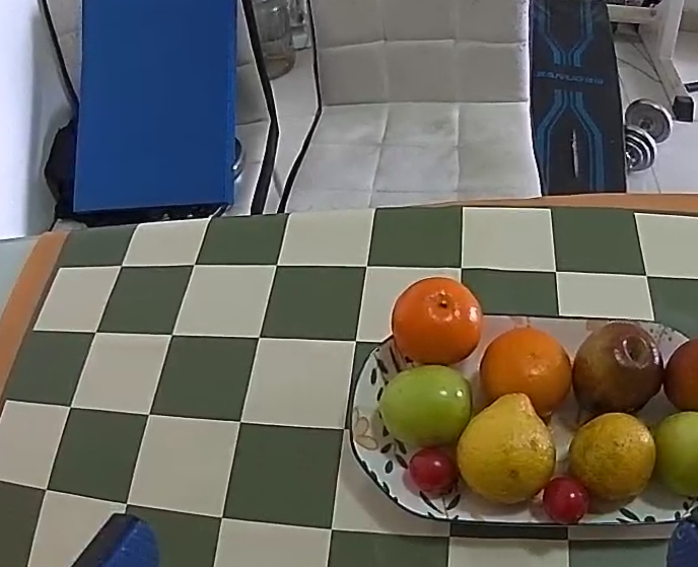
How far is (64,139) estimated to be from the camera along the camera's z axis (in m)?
1.12

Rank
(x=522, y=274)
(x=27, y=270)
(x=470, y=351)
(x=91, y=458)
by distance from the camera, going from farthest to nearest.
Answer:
1. (x=27, y=270)
2. (x=522, y=274)
3. (x=91, y=458)
4. (x=470, y=351)

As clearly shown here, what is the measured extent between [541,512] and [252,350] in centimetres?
25.9

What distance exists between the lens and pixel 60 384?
507 mm

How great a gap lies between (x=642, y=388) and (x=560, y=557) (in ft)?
0.41

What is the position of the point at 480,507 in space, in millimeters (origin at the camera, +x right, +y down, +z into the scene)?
(83, 144, 376)

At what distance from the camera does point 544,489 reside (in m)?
0.36

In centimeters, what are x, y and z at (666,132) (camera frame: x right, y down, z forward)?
(88.7, -44.8, 157.1)

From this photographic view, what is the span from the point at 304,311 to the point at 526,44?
30.69 inches

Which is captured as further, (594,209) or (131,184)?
(131,184)

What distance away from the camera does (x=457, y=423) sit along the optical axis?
385 millimetres

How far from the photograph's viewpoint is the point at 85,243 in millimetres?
611

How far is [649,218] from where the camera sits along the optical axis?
52.7 centimetres

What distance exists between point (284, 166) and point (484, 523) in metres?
0.89

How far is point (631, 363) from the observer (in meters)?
0.37

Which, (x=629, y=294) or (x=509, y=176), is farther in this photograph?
(x=509, y=176)

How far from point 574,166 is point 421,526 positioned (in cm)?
125.3

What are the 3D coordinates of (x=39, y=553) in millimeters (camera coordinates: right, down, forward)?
(-249, 204, 413)

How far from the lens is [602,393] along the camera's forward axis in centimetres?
38.0

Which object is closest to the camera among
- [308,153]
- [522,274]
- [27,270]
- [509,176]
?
[522,274]

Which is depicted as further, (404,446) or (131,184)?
(131,184)

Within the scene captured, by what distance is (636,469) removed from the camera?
0.34 m

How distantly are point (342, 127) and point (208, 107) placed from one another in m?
0.27
